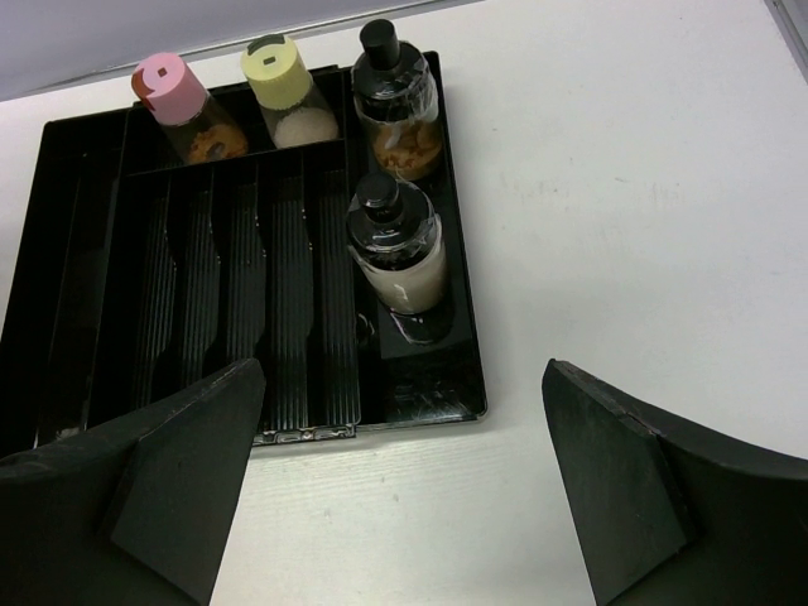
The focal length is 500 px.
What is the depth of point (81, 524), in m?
0.069
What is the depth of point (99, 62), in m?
0.579
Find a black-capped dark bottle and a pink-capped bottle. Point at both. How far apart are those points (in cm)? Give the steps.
Black-capped dark bottle: pixel (392, 76), depth ≈ 35.4 cm
Pink-capped bottle: pixel (203, 133), depth ≈ 43.7 cm
Offset in the image plane ≈ 16.8 cm
Depth offset = 43.7 - 35.4 = 8.3 cm
Total distance = sqrt(offset in the image plane^2 + depth offset^2) = sqrt(16.8^2 + 8.3^2) = 18.7 cm
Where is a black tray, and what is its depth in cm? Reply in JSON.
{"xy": [164, 272], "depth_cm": 45.0}
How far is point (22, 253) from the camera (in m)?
0.430
